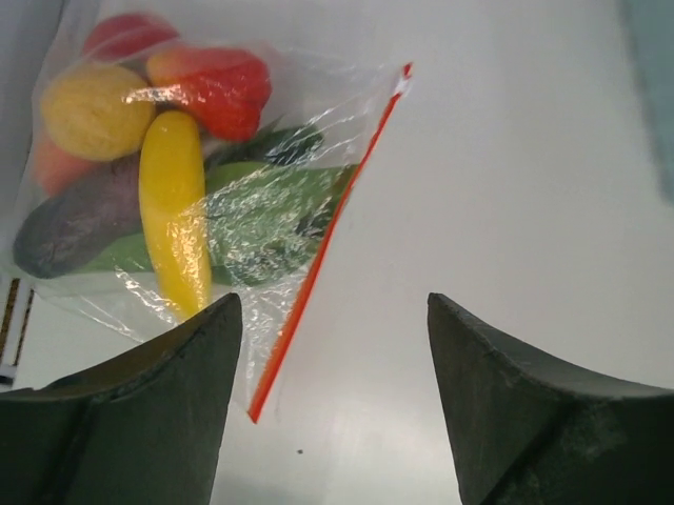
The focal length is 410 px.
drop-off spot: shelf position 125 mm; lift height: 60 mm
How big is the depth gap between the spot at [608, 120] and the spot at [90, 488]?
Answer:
28.2cm
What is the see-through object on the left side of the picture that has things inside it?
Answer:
A clear plastic bag
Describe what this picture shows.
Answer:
A clear plastic bag with an orange-red edge, filled with colourful fruit and vegetable shapes, lies on a white surface in front of two dark gripper fingers.
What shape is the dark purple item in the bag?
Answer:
It is long and rounded, like an eggplant.
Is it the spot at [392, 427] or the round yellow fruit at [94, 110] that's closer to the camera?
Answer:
The round yellow fruit at [94, 110]
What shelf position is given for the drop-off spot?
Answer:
The drop-off spot is at shelf position 125 mm.
